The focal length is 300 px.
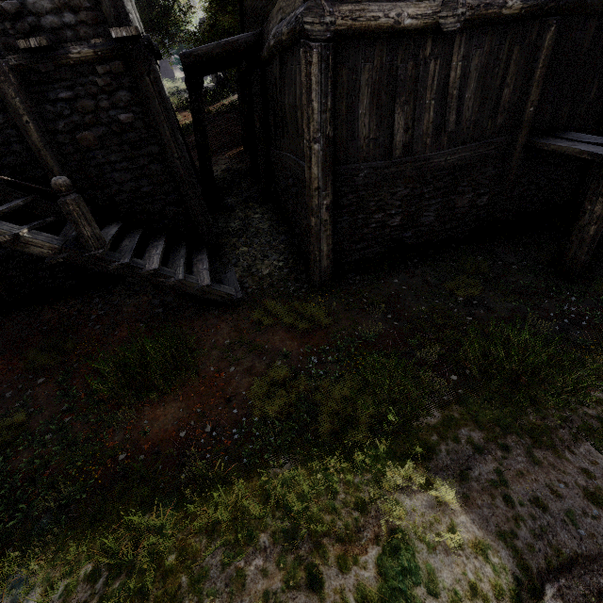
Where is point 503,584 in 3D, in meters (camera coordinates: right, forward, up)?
(1.94, 2.89, -2.71)

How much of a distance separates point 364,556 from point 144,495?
2.84 m

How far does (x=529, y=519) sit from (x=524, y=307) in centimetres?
413

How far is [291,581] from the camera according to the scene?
3.04 m

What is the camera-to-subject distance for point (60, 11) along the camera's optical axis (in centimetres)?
557

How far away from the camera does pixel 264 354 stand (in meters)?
5.94

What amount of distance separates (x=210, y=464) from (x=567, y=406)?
16.4 ft

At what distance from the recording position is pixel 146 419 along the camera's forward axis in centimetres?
502

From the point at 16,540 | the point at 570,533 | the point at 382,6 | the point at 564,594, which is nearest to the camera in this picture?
the point at 564,594

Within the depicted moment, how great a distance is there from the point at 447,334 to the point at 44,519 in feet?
22.1

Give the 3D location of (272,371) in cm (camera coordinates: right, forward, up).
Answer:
(-50, 522, -122)

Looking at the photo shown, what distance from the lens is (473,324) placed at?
5887 millimetres

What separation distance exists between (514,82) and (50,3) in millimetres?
9198

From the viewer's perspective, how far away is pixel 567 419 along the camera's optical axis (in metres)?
4.04

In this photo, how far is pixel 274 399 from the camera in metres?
4.84

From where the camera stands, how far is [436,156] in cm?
668

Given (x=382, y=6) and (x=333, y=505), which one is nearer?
(x=333, y=505)

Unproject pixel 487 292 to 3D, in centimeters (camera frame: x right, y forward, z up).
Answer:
(407, 659, 20)

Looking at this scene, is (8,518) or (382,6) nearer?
(8,518)

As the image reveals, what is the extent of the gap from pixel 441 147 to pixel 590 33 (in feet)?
12.2

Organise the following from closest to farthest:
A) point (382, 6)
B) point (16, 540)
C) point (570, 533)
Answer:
point (570, 533)
point (16, 540)
point (382, 6)

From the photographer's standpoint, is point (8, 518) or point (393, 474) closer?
point (393, 474)

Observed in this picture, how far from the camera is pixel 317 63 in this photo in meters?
5.12
